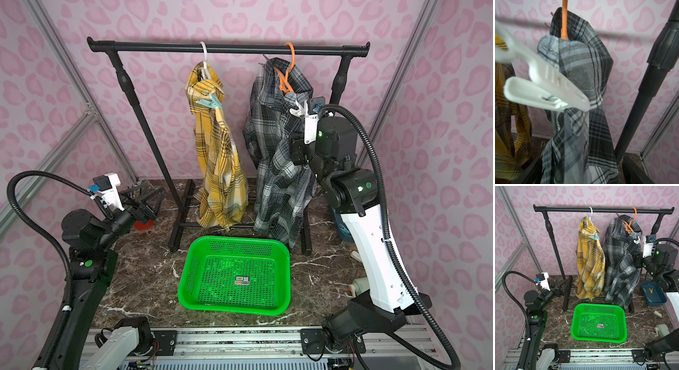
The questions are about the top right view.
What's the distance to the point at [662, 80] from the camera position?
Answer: 149mm.
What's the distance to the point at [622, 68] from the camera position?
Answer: 466mm.
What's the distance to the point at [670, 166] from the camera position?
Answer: 516mm.
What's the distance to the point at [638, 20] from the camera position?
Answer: 383mm.
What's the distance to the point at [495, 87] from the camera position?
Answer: 267mm.
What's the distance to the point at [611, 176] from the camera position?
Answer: 106mm.
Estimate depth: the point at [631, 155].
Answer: 663mm.
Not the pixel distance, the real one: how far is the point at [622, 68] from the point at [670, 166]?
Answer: 503mm.
